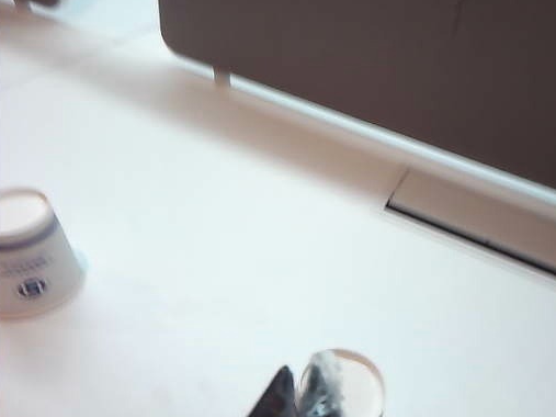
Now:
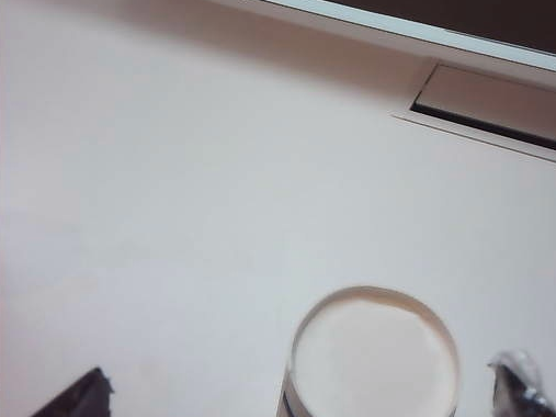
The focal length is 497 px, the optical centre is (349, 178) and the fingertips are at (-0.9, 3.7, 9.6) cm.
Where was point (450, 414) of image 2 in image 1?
[379, 416]
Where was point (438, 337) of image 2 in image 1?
[376, 379]
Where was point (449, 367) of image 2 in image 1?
[379, 394]
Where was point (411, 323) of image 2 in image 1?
[363, 371]
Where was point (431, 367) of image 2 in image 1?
[371, 393]
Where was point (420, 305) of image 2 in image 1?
[369, 361]
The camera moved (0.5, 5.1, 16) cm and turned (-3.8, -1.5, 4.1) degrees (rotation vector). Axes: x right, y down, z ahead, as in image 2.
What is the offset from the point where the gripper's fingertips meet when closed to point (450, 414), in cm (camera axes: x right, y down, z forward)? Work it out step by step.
In image 1: (379, 416)
Lens distortion: small
With the camera's turn undone = (379, 416) rotated by (3.8, 1.5, -4.1) degrees = (406, 374)
Shift in x = 406 - 450 = -44 px
Pixels from centre = 406 - 349 = 57 px
Depth = (focal length * move right - pixels from centre * move ahead) / shift = (497 * 0.5 - 57 * 16) / (-44) = (248.5 - 912) / (-44) = -663.5 / (-44) = 15.1 cm
Right of the camera = (x - centre x) * depth / focal length = (450 - 349) * 15.1 / 497 = 3.1 cm
Down from the camera = (y - centre y) * depth / focal length = (414 - 178) * 15.1 / 497 = 7.2 cm
Offset = (right, down, depth) - fingertips = (3.1, 7.2, 15.1) - (-0.9, 3.7, 9.6) = (4.0, 3.5, 5.5) cm
Between the fingers? no
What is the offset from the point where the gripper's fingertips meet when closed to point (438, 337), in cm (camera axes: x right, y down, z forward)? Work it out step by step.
In image 1: (376, 379)
Lens distortion: small
With the camera's turn undone = (376, 379) rotated by (3.8, 1.5, -4.1) degrees = (401, 339)
Shift in x = 401 - 438 = -37 px
Pixels from centre = 401 - 349 = 52 px
Depth = (focal length * move right - pixels from centre * move ahead) / shift = (497 * 0.5 - 52 * 16) / (-37) = (248.5 - 832) / (-37) = -583.5 / (-37) = 15.8 cm
Right of the camera = (x - centre x) * depth / focal length = (438 - 349) * 15.8 / 497 = 2.8 cm
Down from the camera = (y - centre y) * depth / focal length = (337 - 178) * 15.8 / 497 = 5.1 cm
Offset = (right, down, depth) - fingertips = (2.8, 5.1, 15.8) - (-0.9, 3.7, 9.6) = (3.7, 1.4, 6.2) cm
Between the fingers? no
